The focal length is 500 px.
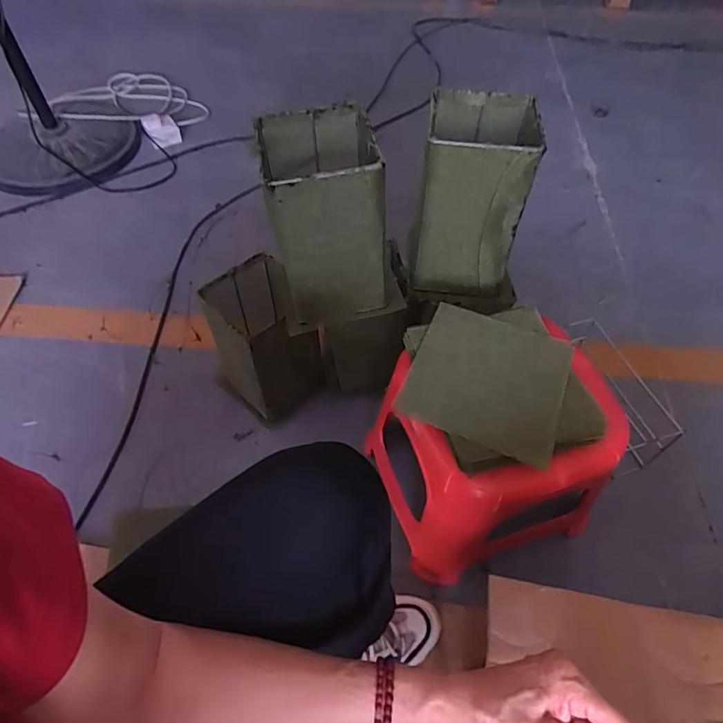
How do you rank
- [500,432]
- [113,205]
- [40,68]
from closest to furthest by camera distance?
[500,432] → [113,205] → [40,68]

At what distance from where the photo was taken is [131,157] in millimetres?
1410

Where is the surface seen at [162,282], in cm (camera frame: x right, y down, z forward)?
(-46.4, -18.5, 117.8)

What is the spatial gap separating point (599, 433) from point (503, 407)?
0.372 feet

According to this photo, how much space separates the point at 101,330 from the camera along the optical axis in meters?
1.06

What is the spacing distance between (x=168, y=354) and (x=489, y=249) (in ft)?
2.20

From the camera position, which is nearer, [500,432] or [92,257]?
[500,432]

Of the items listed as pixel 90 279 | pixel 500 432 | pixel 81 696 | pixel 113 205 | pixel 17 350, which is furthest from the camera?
pixel 113 205

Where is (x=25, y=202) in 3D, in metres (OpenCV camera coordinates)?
(-0.886, -0.420, 1.328)

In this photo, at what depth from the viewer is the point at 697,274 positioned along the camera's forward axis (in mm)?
1194

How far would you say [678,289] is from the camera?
1.18 meters

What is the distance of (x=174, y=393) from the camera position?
0.98 metres

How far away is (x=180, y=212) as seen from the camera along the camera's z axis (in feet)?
4.30

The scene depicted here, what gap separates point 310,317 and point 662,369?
74.8 centimetres

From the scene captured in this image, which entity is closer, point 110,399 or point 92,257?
point 110,399

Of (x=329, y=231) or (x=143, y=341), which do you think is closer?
(x=329, y=231)

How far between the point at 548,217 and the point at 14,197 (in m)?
1.41

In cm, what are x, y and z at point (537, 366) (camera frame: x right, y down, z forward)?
(21.6, 0.6, 62.0)

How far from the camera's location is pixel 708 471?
2.823ft

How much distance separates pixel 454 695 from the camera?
0.33m

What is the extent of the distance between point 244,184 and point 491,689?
1.25 meters

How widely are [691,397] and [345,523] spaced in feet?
2.80

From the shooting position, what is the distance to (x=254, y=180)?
130.2 centimetres
